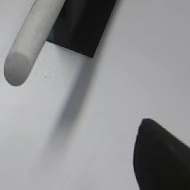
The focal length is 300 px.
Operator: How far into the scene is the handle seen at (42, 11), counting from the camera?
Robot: 197 millimeters
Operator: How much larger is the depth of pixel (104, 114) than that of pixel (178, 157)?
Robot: 245 millimeters
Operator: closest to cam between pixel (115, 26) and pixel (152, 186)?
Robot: pixel (152, 186)
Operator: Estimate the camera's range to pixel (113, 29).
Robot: 358 millimeters
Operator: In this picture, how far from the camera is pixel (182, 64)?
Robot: 357 millimeters
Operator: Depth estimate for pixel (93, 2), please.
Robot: 353 millimeters
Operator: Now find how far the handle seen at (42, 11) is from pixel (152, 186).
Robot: 135 millimeters
